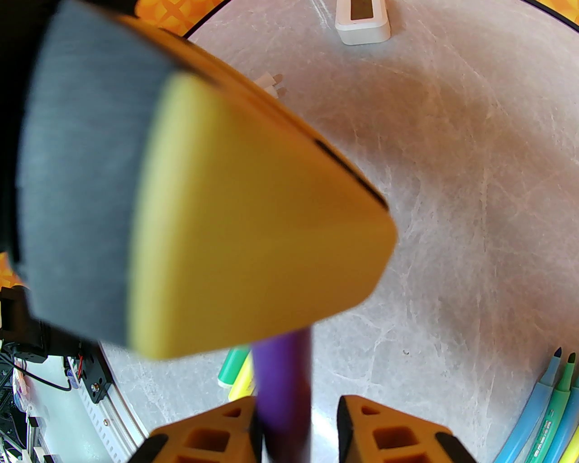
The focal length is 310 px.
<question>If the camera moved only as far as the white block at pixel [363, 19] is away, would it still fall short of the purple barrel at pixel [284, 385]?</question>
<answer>No.</answer>
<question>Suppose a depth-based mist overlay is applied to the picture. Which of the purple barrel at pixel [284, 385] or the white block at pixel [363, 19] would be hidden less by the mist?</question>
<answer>The purple barrel.</answer>
